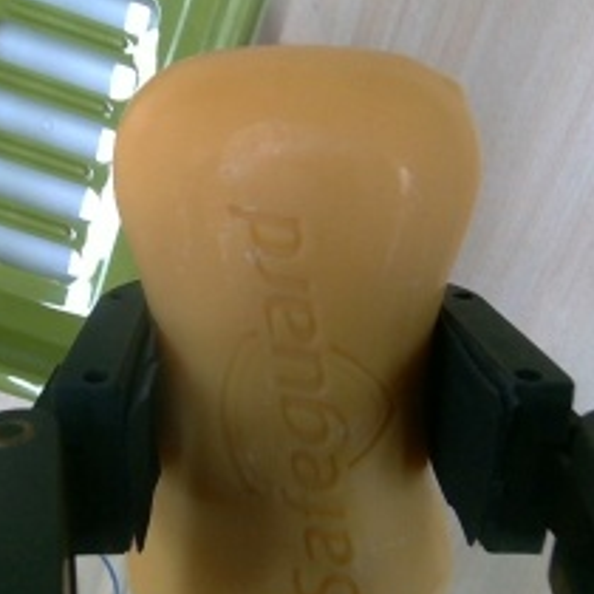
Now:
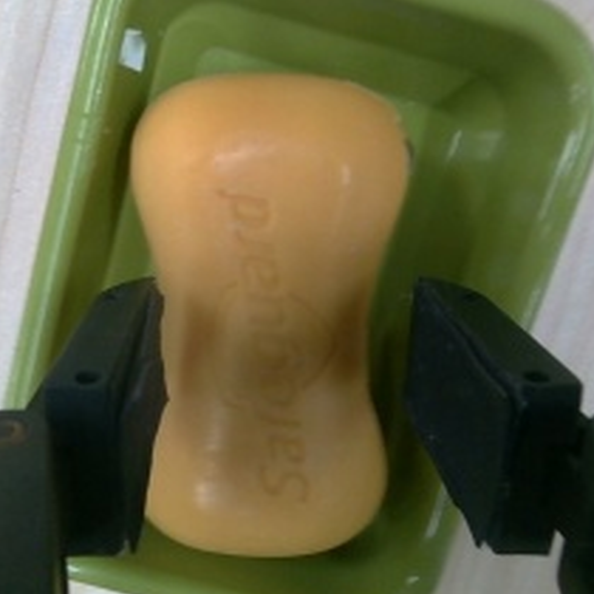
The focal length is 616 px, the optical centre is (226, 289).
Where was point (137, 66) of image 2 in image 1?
out of view
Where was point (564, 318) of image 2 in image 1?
hidden
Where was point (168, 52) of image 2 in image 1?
out of view
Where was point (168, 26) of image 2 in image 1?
out of view
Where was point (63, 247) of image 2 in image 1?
out of view
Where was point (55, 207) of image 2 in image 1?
out of view
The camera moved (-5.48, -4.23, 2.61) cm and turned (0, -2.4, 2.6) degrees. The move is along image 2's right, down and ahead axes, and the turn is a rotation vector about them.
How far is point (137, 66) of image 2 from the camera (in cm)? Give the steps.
Match in image 1: out of view, so can't triangulate
Depth by eye ≈ 11.7 cm
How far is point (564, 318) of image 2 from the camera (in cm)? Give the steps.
Match in image 1: hidden, so can't triangulate
Depth by eye ≈ 14.7 cm
